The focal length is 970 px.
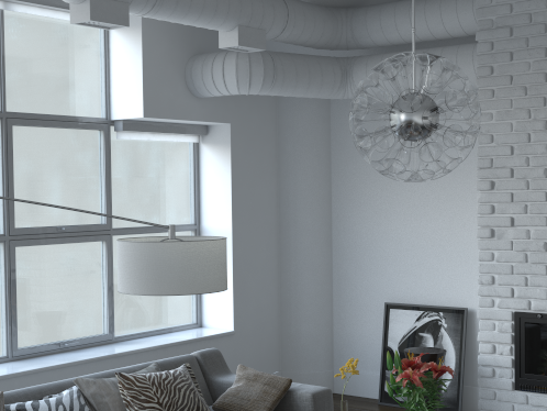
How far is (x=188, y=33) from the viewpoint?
698cm

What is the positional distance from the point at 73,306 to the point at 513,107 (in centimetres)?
2154

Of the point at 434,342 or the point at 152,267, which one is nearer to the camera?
the point at 152,267

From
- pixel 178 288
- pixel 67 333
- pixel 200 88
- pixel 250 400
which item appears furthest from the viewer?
pixel 67 333

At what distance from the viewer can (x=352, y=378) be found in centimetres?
779

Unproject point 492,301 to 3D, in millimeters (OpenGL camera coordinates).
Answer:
(1440, -633, -6444)

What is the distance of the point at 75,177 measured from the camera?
26885 millimetres

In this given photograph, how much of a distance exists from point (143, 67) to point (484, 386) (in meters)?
3.13

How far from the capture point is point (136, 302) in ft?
94.5

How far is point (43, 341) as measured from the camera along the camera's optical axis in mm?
25598

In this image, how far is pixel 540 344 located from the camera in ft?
20.5

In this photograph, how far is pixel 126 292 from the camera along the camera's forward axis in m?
3.67

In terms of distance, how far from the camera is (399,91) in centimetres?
407

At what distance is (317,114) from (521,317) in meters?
2.41

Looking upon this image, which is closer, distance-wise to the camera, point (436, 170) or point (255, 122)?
point (436, 170)

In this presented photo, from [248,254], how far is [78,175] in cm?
2048

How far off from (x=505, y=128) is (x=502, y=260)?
862mm

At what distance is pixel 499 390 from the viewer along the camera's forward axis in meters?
6.43

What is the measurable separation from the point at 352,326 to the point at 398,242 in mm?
808

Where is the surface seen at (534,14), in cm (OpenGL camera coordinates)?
(164, 120, -623)

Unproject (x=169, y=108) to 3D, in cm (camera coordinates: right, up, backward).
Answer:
(-73, 68, -681)

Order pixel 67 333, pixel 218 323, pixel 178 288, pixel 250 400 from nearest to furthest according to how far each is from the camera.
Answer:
1. pixel 178 288
2. pixel 250 400
3. pixel 218 323
4. pixel 67 333
